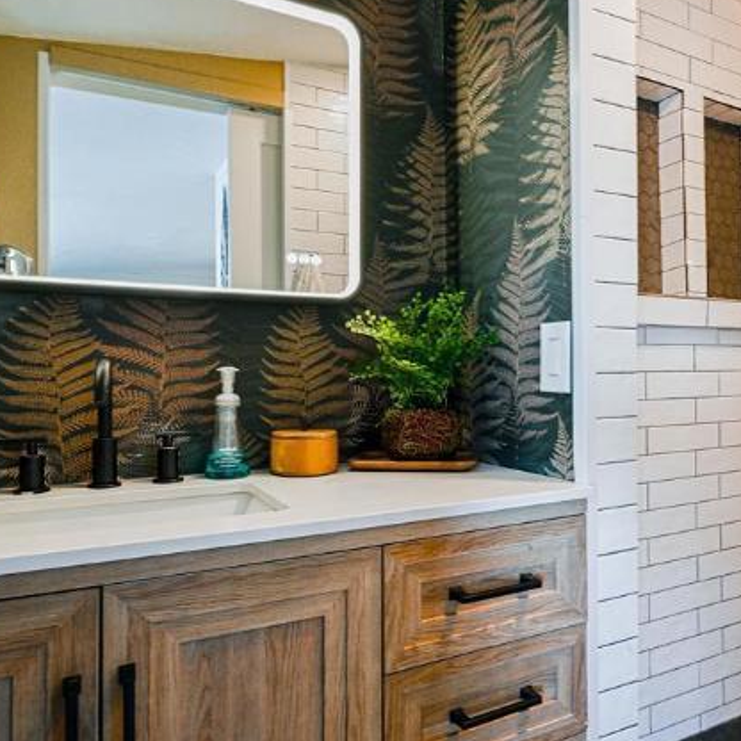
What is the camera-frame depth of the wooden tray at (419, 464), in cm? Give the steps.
Edge pixels: (348, 463), (476, 464)
Physical size across the line of sight ≈ 28.2 cm
Size in the image = √((476 - 348)² + (464 - 463)²) = 128 px
Focal length ≈ 610 px
Distance from the camera = focal length · physical size / size in the image = 610 · 28.2 / 128 = 134.4 cm
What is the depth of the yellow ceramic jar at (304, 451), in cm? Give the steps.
Edge pixels: (269, 453), (339, 453)
Physical size across the line of sight ≈ 15.1 cm
Size in the image = 339 - 269 = 70 px
Distance from the camera = focal length · physical size / size in the image = 610 · 15.1 / 70 = 131.6 cm
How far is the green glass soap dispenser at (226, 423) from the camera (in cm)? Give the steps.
Edge pixels: (227, 366), (226, 480)
Physical size across the line of sight ≈ 24.5 cm
Size in the image = √((227 - 226)² + (480 - 366)²) = 114 px
Distance from the camera = focal length · physical size / size in the image = 610 · 24.5 / 114 = 131.1 cm
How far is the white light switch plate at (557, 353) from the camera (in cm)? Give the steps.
Edge pixels: (555, 321), (555, 394)
Physical size across the line of sight ≈ 14.7 cm
Size in the image = 394 - 321 = 73 px
Distance from the camera = focal length · physical size / size in the image = 610 · 14.7 / 73 = 122.8 cm
